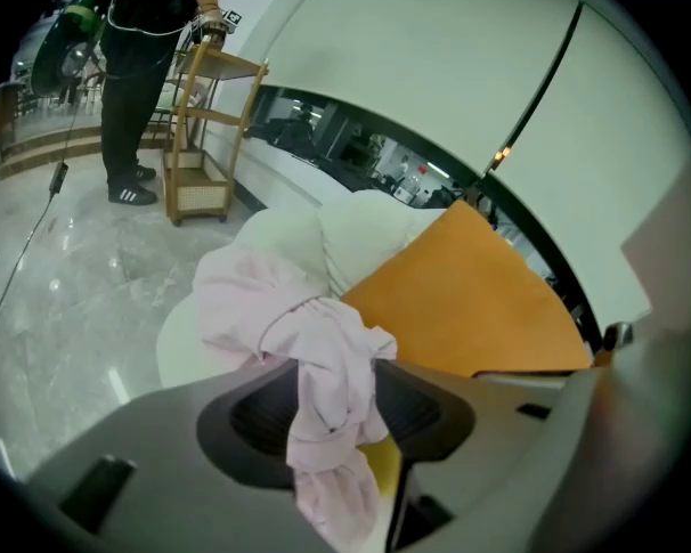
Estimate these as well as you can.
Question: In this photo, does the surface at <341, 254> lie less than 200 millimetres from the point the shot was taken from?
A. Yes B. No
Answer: B

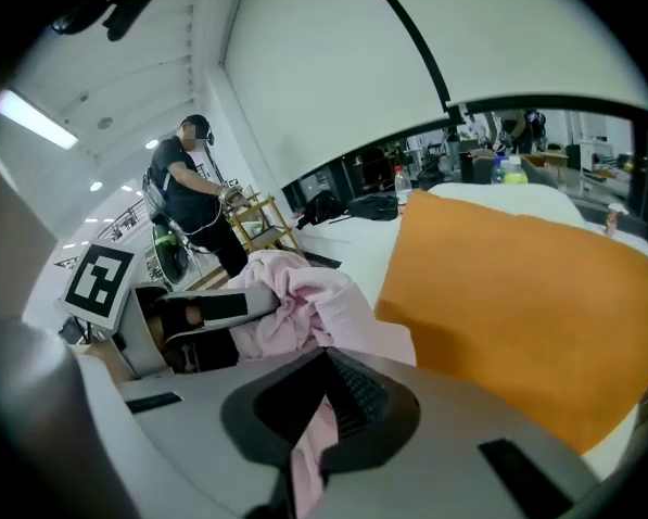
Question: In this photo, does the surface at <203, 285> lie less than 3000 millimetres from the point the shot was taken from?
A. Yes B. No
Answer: A

